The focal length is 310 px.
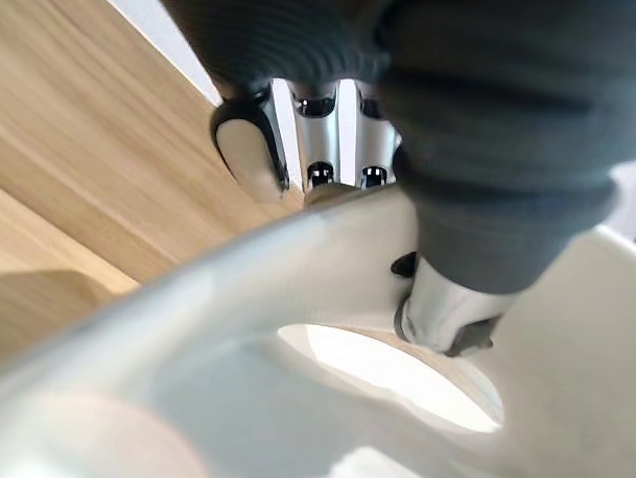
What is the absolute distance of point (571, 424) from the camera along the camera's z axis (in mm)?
101

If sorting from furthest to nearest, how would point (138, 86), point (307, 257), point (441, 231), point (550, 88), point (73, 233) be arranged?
1. point (73, 233)
2. point (138, 86)
3. point (307, 257)
4. point (441, 231)
5. point (550, 88)

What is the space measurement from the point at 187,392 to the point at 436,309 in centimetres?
8.1

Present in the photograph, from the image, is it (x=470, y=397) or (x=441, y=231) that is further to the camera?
(x=470, y=397)

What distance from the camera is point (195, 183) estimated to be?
0.434ft

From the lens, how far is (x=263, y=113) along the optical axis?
8.6 centimetres

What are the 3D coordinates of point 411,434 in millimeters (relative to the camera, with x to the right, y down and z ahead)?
(43, 89, 139)

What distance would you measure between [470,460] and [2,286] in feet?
0.71

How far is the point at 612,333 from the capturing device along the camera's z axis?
79mm

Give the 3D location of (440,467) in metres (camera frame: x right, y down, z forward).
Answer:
(0.053, 0.099, 0.132)

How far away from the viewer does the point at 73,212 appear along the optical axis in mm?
142

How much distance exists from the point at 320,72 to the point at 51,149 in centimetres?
12.2

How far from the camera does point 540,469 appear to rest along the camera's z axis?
0.12m

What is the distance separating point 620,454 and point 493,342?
0.164 ft

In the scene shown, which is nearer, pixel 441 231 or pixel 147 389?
pixel 441 231

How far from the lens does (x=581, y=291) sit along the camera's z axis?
78 mm

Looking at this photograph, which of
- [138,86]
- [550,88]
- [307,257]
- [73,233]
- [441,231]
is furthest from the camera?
[73,233]

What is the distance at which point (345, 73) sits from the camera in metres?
0.06

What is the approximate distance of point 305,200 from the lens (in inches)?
4.52

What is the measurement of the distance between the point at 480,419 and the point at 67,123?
205 mm

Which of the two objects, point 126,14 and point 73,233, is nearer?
point 126,14

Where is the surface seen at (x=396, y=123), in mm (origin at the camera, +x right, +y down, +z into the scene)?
(14, -21, 58)

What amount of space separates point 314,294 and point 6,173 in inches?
5.58
